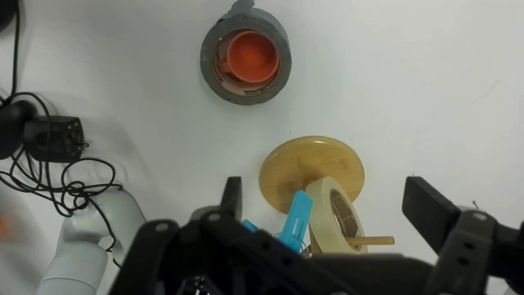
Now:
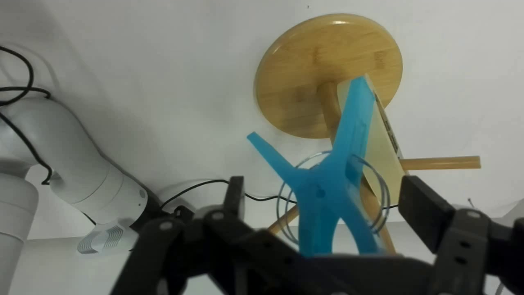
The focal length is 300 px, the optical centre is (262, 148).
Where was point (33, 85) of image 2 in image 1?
[113, 182]
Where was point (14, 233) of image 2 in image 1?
[91, 283]
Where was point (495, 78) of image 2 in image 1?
[441, 174]
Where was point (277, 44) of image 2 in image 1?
[272, 155]
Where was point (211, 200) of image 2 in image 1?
hidden
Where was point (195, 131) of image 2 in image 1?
hidden
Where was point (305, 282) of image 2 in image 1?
on the gripper
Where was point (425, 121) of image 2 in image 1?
[396, 205]
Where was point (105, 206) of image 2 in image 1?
hidden
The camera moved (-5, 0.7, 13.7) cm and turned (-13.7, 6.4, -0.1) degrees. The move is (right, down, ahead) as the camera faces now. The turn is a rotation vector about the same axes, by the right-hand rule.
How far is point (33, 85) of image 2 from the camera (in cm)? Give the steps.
Same point in image 1: (113, 182)
Lens distortion: small
With the camera's turn undone = (113, 182) rotated by (13.7, -6.4, 0.1) degrees = (68, 109)
Disparity in x = 68 − 33 = 35 px
Pixels from centre = 68 − 262 = -194 px
Depth = (focal length × move right − pixels from centre × move ahead) ÷ disparity = (300 × (-5) − (-194) × 13.7) ÷ 35 = (-1500 − (-2657.8)) ÷ 35 = 1157.8 ÷ 35 = 33.1 cm
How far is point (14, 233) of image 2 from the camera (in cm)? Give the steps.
Same point in image 1: (91, 283)
Lens distortion: small
With the camera's turn undone = (91, 283) rotated by (13.7, -6.4, 0.1) degrees = (59, 210)
Disparity in x = 59 − 14 = 45 px
Pixels from centre = 59 − 262 = -203 px
Depth = (focal length × move right − pixels from centre × move ahead) ÷ disparity = (300 × (-5) − (-203) × 13.7) ÷ 45 = (-1500 − (-2781.1)) ÷ 45 = 1281.1 ÷ 45 = 28.5 cm
